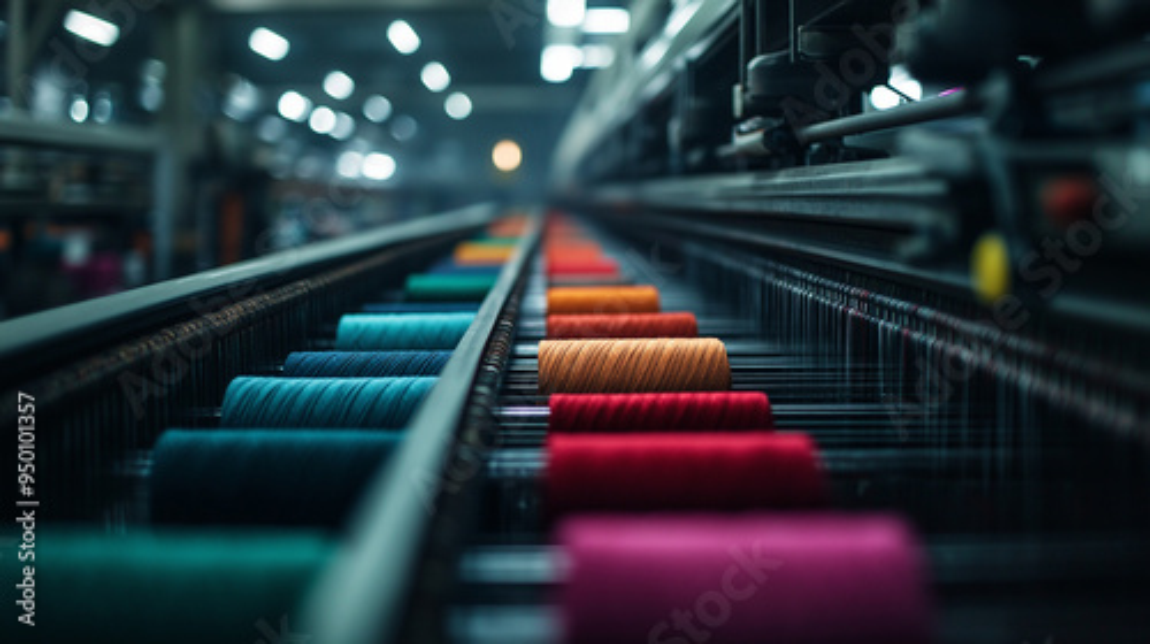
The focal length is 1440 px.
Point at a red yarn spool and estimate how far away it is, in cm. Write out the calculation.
Location: (681, 472)
Endpoints: (548, 472), (819, 472)
Size in the image = 819 - 548 = 271 px
Actual size ≈ 15.1 cm
Depth = focal length × actual size / size in the image = 1440 × 15.1 / 271 = 80.2 cm
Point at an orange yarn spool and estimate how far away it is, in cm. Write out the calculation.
Location: (633, 366)
Endpoints: (539, 366), (730, 364)
Size in the image = √((730 - 539)² + (366 - 364)²) = 191 px
Actual size ≈ 13.8 cm
Depth = focal length × actual size / size in the image = 1440 × 13.8 / 191 = 104.0 cm
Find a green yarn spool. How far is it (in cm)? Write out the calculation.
Location: (323, 401)
Endpoints: (221, 408), (431, 389)
Size in the image = √((431 - 221)² + (408 - 389)²) = 211 px
Actual size ≈ 13.9 cm
Depth = focal length × actual size / size in the image = 1440 × 13.9 / 211 = 94.9 cm
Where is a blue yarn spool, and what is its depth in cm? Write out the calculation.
Location: (263, 474)
Endpoints: (152, 484), (385, 461)
Size in the image = √((385 - 152)² + (484 - 461)²) = 234 px
Actual size ≈ 13.6 cm
Depth = focal length × actual size / size in the image = 1440 × 13.6 / 234 = 83.7 cm
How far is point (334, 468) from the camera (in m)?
0.842
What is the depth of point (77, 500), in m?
0.913
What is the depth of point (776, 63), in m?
1.279
